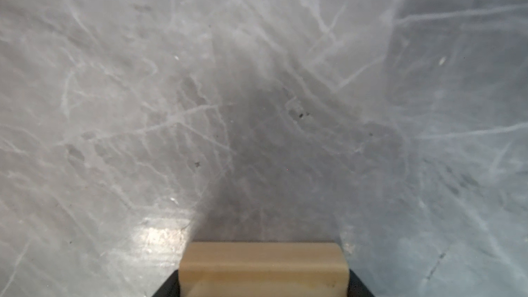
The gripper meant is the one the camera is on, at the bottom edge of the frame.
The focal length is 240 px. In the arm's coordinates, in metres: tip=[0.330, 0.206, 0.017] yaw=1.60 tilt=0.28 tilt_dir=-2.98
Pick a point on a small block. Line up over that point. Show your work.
Small block: at (263, 289)
Where the gripper would land: (259, 282)
Gap right in the picture ≈ 0.002 m
Gap up in the picture ≈ 0.007 m (measured in the arm's xy plane; from this camera angle, the point appears below the landing spot)
Picture right, in the arm's axes = (cos(yaw), sin(yaw)) = (cos(1.60), sin(1.60)) = (-0.029, 1.000)
Picture up, in the arm's axes = (-sin(yaw), cos(yaw)) = (-1.000, -0.029)
Move = gap right × picture right + gap up × picture up = 0.002 × (-0.029, 1.000) + 0.007 × (-1.000, -0.029) = (-0.007, 0.002) m
New position = tip + move = (0.330, 0.206) + (-0.007, 0.002) = (0.323, 0.208) m
Distance to move = √((-0.007)² + 0.002²) = 0.007 m
Lined up to begin with (within 0.02 m)? 0.007 < 0.02, so yes
